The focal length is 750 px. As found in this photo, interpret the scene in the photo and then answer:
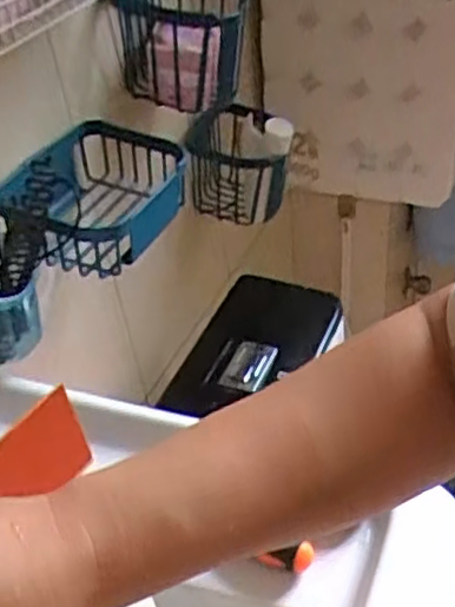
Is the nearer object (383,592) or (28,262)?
(383,592)

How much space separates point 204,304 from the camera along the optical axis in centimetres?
132.8

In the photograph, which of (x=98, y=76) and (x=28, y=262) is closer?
(x=28, y=262)

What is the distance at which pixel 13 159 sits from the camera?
982 mm

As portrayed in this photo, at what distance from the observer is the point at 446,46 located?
105.2 cm

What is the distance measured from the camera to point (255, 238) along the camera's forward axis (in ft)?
4.321

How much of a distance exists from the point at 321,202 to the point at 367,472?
1.062 meters

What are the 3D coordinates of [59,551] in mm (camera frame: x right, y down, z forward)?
(-60, 89, 267)

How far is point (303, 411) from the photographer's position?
1.054ft

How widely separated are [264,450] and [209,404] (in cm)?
53.2

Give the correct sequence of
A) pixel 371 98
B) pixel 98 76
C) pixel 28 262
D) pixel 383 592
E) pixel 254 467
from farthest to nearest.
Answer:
pixel 371 98, pixel 98 76, pixel 28 262, pixel 383 592, pixel 254 467

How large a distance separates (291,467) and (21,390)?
455 mm

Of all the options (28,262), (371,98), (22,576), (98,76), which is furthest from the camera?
(371,98)

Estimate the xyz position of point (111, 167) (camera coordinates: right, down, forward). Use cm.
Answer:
(-11.3, -12.9, 83.6)

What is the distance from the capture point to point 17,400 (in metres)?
0.705

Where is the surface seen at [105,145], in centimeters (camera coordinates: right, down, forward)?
(-11.7, -14.9, 82.7)

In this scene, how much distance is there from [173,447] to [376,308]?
1361 mm

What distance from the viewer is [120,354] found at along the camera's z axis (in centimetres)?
124.1

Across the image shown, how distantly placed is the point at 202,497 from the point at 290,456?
43 millimetres

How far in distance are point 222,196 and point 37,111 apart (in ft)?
0.955

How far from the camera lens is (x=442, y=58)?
106.0 centimetres

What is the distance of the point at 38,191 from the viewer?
0.655 metres
